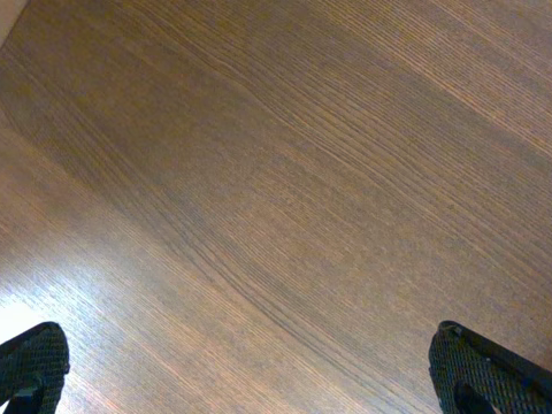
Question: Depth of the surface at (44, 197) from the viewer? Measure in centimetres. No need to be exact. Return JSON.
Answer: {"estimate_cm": 40}

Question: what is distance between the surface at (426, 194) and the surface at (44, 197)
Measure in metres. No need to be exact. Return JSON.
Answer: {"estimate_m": 0.40}

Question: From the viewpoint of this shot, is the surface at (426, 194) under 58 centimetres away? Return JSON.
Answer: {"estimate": true}

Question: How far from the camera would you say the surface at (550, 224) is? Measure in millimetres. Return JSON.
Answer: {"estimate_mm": 340}

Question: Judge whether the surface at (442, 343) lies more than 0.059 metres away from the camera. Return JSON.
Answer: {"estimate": true}

